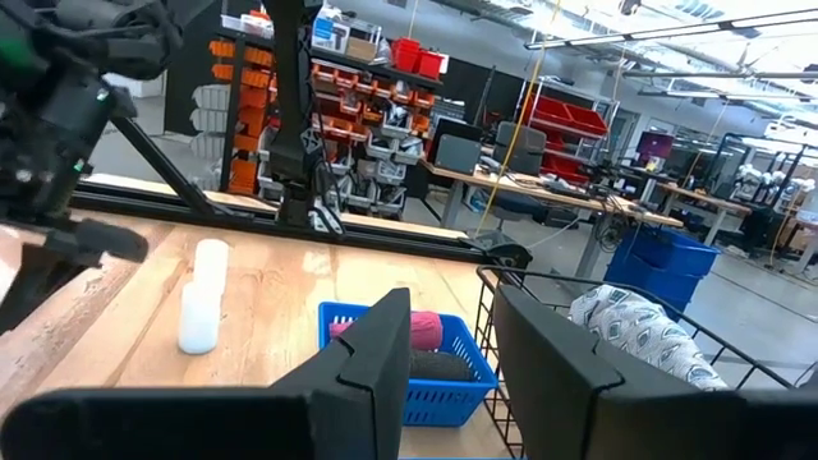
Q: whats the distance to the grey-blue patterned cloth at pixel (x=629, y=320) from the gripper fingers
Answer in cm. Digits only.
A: 34
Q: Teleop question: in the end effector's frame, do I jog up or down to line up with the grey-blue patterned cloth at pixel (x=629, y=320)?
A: down
